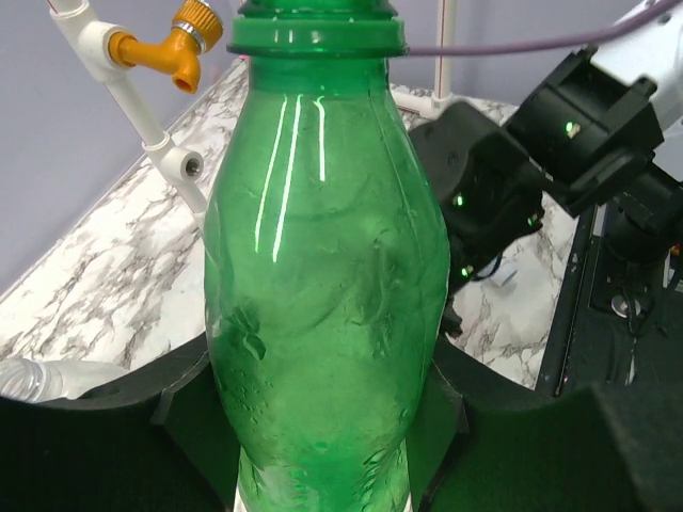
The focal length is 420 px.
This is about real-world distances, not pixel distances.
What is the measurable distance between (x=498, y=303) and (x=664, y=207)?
0.634ft

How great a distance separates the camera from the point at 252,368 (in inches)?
3.19

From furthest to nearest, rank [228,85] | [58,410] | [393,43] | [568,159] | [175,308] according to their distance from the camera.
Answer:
[228,85] → [175,308] → [568,159] → [393,43] → [58,410]

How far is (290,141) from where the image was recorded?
6.8 cm

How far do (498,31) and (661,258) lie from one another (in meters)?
0.435

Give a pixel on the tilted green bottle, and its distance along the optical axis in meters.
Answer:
(320, 300), 0.073 meters

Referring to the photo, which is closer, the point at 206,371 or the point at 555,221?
the point at 206,371

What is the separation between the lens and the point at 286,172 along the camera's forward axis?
69 millimetres

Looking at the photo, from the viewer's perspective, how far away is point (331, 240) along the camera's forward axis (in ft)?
0.229

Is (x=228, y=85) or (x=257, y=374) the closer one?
(x=257, y=374)

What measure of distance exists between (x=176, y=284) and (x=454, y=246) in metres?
0.425

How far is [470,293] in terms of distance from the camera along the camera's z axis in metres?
0.520

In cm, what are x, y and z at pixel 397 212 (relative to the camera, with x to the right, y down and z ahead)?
(0.9, -0.9, 7.4)

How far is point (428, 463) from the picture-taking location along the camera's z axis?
0.092 meters

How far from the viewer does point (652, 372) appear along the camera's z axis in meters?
0.438

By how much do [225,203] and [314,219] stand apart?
0.018 meters

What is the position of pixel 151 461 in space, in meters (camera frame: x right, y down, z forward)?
(-0.030, 0.031, 0.065)

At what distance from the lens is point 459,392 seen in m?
0.076
